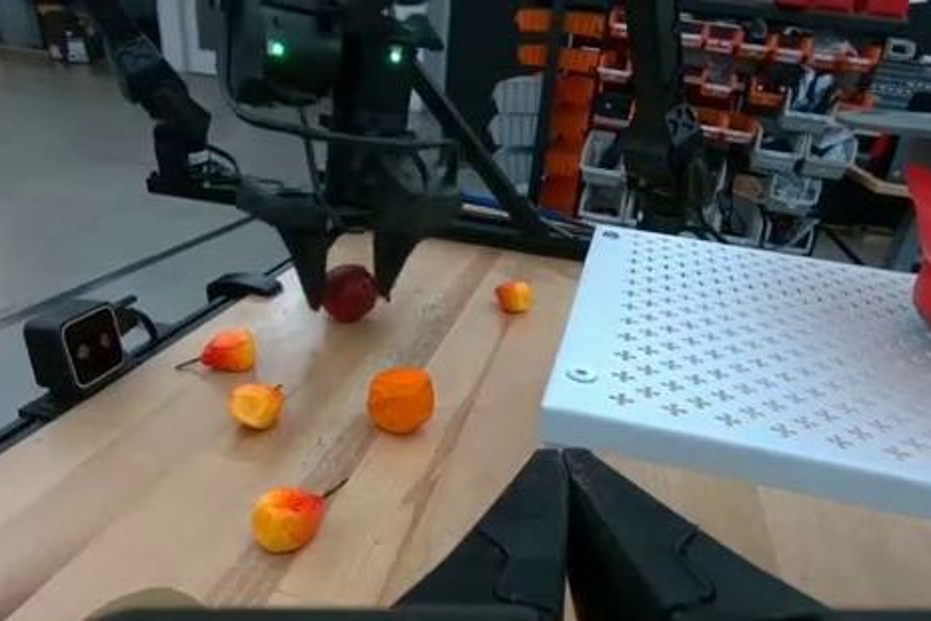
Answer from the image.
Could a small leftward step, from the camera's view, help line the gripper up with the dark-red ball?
Yes.
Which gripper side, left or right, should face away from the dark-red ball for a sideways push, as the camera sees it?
Right.
